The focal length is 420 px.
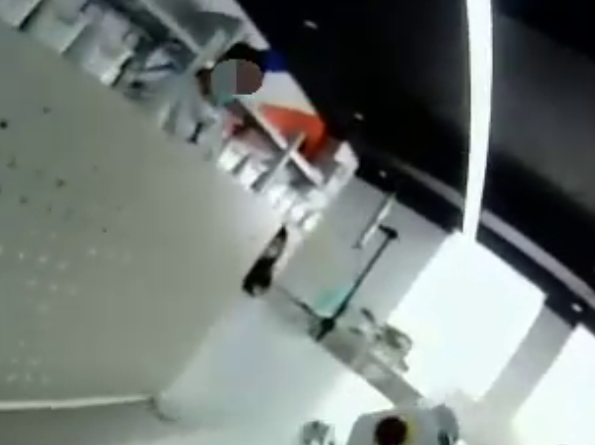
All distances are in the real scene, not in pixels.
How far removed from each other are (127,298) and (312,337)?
1.861m

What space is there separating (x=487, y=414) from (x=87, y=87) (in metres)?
5.678

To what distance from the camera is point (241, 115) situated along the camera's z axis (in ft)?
12.136

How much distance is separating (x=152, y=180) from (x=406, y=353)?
3.864m

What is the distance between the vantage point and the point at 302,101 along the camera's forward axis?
4683 mm

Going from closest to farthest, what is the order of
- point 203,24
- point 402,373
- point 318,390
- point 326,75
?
1. point 318,390
2. point 203,24
3. point 402,373
4. point 326,75

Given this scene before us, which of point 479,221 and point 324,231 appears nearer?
point 479,221

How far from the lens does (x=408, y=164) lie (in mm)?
5054

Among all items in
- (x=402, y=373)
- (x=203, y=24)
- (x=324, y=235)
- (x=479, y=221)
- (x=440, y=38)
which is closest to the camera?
(x=440, y=38)

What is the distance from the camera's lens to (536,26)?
2.004 m

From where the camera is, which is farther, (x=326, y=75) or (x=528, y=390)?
(x=528, y=390)

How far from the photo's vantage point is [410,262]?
5.553 m

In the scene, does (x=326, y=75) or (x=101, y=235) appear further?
(x=326, y=75)

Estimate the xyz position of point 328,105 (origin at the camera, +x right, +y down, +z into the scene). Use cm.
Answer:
(36.6, -135.1, 468.6)

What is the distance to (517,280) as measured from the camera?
5.184m

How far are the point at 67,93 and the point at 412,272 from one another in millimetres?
5538

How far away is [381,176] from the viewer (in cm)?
575.5

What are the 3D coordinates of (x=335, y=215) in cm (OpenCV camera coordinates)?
(53.1, -10.2, 581.6)

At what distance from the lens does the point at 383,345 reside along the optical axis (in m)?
3.950

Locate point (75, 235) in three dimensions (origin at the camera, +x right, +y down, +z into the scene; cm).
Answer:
(-21.3, 0.6, 36.7)

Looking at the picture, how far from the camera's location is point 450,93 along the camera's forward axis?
3244 millimetres

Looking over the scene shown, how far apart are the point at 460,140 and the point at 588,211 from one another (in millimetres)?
1425

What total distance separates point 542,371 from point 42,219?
579.7 cm
